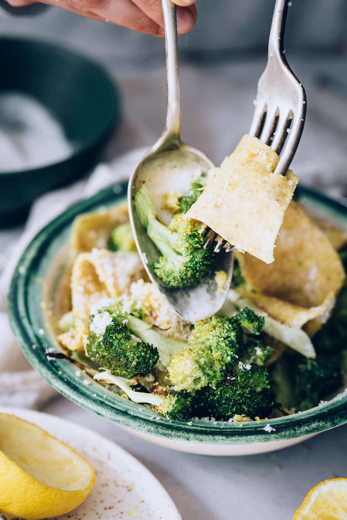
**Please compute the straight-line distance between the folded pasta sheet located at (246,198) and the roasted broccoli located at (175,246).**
My estimate is 3.8 cm.

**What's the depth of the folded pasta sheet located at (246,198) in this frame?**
24.3 cm from the camera.

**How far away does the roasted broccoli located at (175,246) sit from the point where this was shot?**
The camera is 26.3 cm from the roasted broccoli located at (175,246).

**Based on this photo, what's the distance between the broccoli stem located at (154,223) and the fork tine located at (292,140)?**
Estimated: 6.8 cm.

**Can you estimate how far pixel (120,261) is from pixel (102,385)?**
Just about 6.2 cm.

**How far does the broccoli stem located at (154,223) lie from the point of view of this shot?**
That's 27.2 cm.

